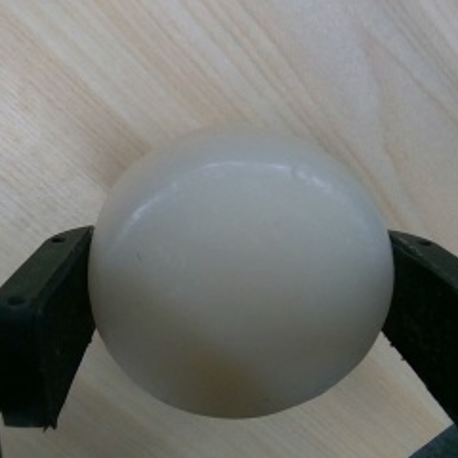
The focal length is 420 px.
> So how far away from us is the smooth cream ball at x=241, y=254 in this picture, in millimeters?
Roughly 72 millimeters.
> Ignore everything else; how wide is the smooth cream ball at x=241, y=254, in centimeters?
Roughly 5.8 centimeters.
